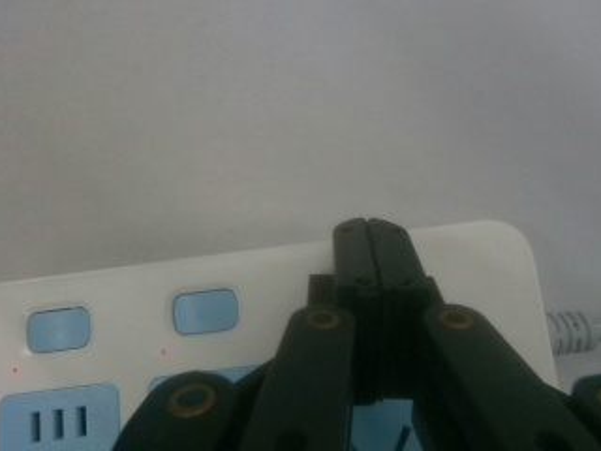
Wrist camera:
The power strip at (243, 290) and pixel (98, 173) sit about 8 cm from each other.
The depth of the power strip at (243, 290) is 11 cm.
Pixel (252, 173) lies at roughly 15 cm from the camera.
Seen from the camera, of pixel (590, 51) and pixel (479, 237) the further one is pixel (590, 51).
